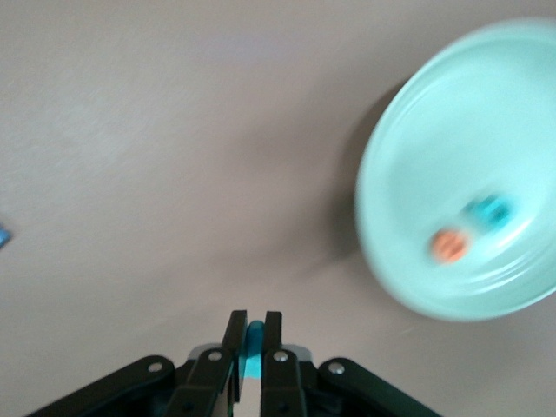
Distance between the spot at pixel (272,39) and the teal letter at pixel (253,344) please
Tell me briefly. Around 18.4 centimeters.
Distance between the spot at pixel (91,67) and the green plate at pixel (486,156) please
Tell me briefly. Approximately 27.8 centimeters.
Compare the depth of the teal letter at pixel (253,344) and the green plate at pixel (486,156). Which is farther? Answer in a sentence. The green plate is further away.
Work out whether the spot at pixel (333,367) or the spot at pixel (403,92) is the more distant one. Answer in a sentence. My answer is the spot at pixel (403,92).
